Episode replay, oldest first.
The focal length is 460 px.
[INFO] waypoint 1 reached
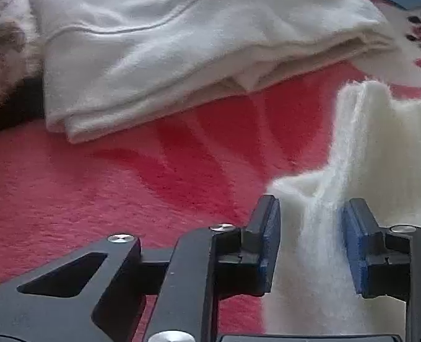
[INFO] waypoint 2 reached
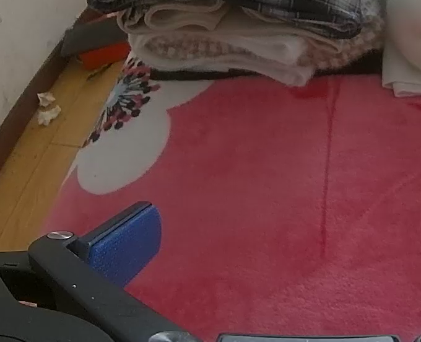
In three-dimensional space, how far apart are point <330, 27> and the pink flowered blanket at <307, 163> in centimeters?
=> Roughly 11.5 cm in a straight line.
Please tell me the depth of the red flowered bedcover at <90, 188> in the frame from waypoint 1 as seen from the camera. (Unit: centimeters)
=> 22.2 cm or so.
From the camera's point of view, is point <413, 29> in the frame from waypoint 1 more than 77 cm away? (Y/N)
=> N.
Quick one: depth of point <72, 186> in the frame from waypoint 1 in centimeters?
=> Looks like 22.3 cm.
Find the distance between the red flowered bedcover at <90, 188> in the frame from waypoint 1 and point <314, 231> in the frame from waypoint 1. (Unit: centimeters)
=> About 11.6 cm, straight-line.
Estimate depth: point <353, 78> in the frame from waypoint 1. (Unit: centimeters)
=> I'd estimate 27.3 cm.
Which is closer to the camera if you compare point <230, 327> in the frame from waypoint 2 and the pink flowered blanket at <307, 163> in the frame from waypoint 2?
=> Point <230, 327> in the frame from waypoint 2, by the look of it.
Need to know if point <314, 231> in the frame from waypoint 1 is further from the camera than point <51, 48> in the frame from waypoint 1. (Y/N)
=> N.
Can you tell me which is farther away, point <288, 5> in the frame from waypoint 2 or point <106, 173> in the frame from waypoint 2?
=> It would be point <106, 173> in the frame from waypoint 2.
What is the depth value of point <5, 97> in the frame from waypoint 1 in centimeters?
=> Roughly 24.6 cm.
